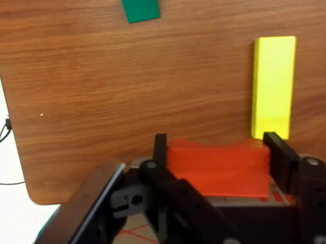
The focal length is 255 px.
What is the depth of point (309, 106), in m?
0.24
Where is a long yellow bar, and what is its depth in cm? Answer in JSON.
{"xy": [273, 85], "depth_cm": 22.2}
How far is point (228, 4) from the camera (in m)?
0.23
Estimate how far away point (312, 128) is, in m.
0.25
